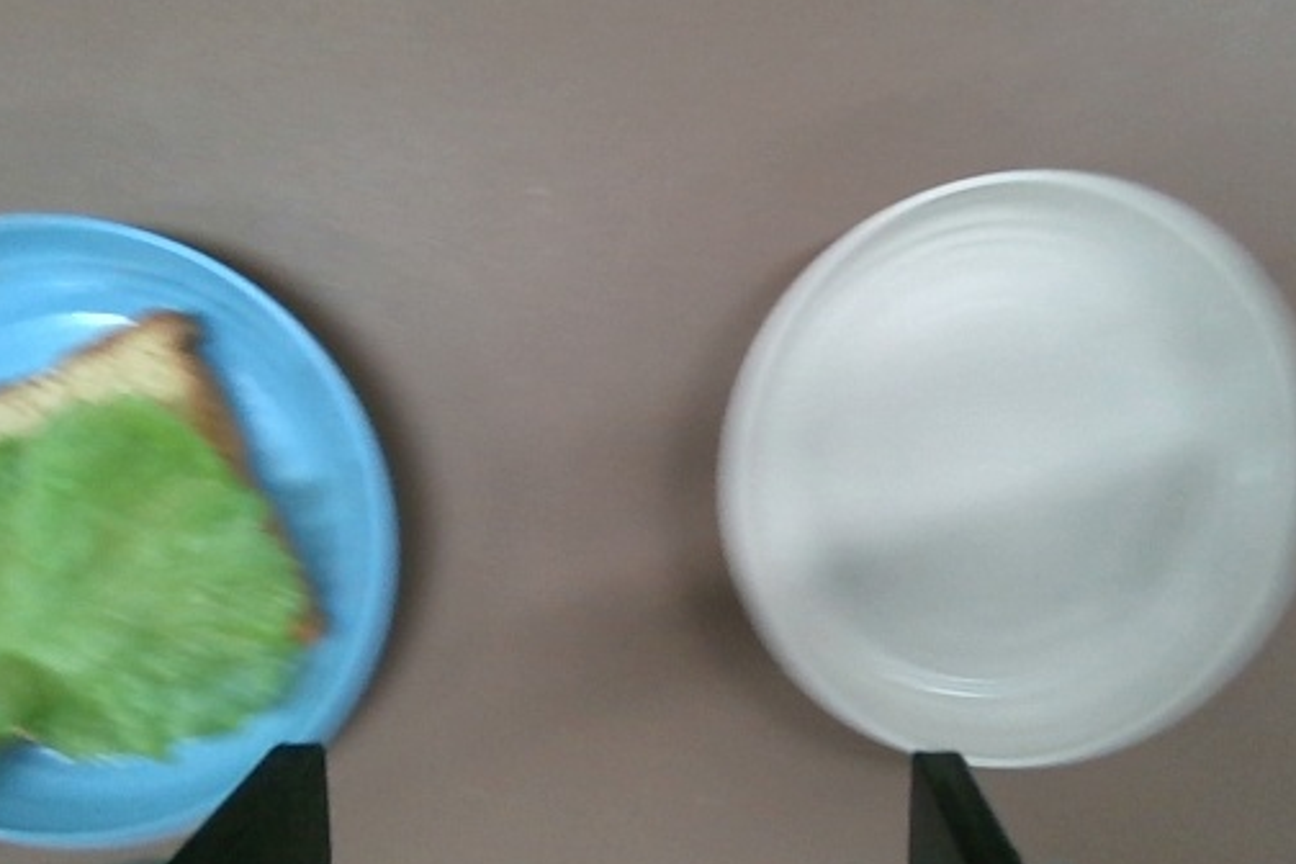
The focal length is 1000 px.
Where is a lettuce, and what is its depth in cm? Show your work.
Location: (91, 592)
Edges: (16, 437), (97, 753)
Apparent size = √((97 − 16)² + (753 − 437)²) = 326 px
Real size ≈ 9.9 cm
Depth = focal length × real size / apparent size = 1000 × 9.9 / 326 = 30.4 cm
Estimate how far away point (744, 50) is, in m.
0.327
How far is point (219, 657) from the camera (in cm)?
29.8
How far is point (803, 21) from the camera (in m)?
0.327
